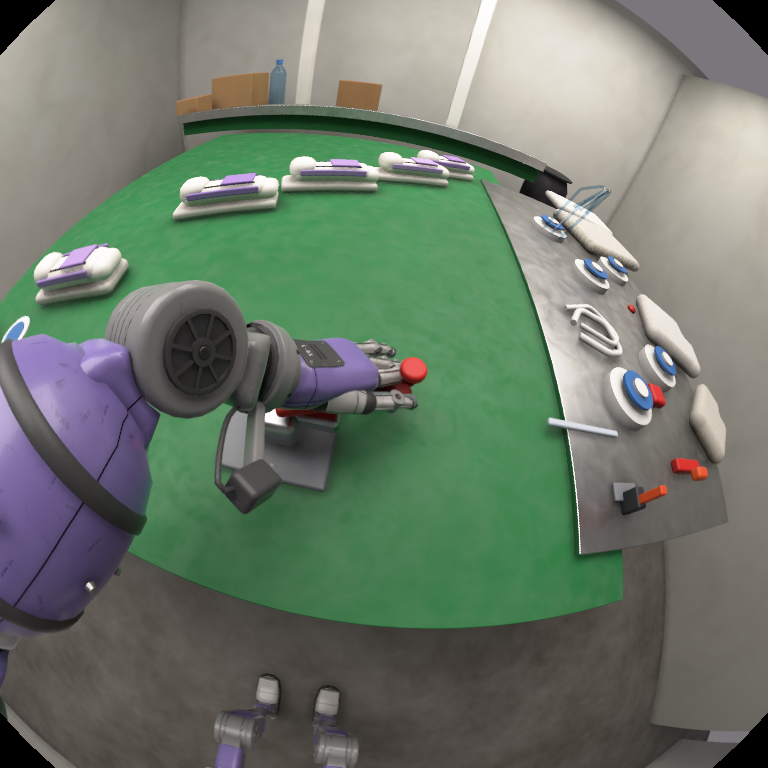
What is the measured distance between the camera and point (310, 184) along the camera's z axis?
0.677 metres

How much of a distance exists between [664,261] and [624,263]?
4.080 ft

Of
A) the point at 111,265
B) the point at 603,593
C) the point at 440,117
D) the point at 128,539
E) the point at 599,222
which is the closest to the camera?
the point at 128,539

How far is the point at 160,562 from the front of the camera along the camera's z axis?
22.2 centimetres

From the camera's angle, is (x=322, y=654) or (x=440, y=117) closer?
(x=322, y=654)

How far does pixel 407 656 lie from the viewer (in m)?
0.746

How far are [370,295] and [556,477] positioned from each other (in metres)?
0.400

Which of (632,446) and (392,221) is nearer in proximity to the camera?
(632,446)

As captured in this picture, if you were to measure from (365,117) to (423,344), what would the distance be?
149.5cm

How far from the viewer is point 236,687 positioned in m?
0.566

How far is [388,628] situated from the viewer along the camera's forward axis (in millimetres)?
800

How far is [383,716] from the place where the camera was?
592 mm

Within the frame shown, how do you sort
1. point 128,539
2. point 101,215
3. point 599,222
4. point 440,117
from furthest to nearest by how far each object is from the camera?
1. point 440,117
2. point 599,222
3. point 101,215
4. point 128,539

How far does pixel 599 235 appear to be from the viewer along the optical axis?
2.892 ft

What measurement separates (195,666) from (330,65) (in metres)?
3.377

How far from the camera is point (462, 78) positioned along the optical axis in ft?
3.797

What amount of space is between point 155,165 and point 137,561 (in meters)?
2.816

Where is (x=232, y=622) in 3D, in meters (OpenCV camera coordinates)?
(-0.508, 0.800, 0.710)

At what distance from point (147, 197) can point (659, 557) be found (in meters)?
2.843

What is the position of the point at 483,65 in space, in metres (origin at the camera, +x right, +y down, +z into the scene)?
(0.697, -2.232, 1.203)

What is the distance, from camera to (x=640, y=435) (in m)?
0.418

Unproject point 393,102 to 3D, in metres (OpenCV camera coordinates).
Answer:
(0.070, -2.074, 1.565)
